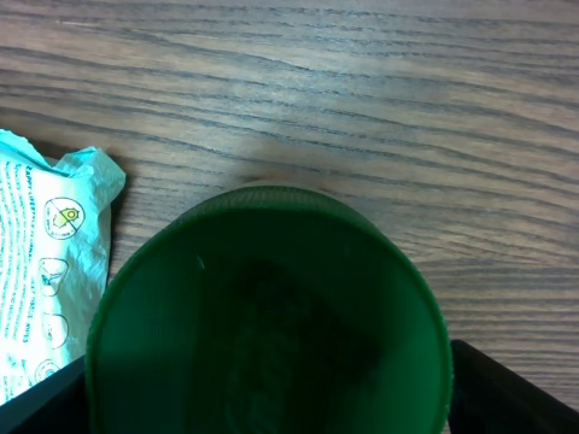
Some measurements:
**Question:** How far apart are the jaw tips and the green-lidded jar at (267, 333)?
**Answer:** Approximately 0.033 metres

